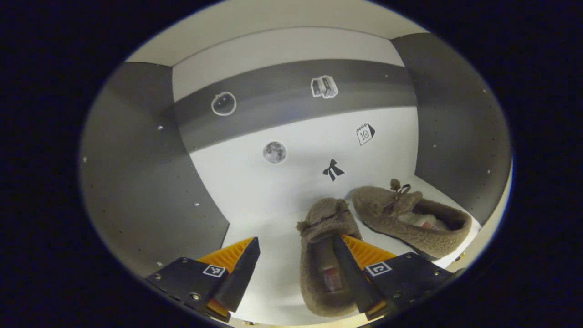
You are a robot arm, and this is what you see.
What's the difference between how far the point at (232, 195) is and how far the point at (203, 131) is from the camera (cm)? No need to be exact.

Approx. 6 centimeters.

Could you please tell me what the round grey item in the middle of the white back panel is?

It is a picture of a full moon.

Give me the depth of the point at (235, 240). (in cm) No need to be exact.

Approx. 26 centimeters.

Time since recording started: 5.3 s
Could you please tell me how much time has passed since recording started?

5.3 seconds

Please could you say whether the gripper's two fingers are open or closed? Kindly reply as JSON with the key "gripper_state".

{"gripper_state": "open"}

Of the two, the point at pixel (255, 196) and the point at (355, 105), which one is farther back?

The point at pixel (255, 196).

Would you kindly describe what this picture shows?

A wide-angle view shows a gripper with black and orange fingers in front of a pair of fuzzy grey-brown slippers, inside a grey and white space with small pictures on its back panel.

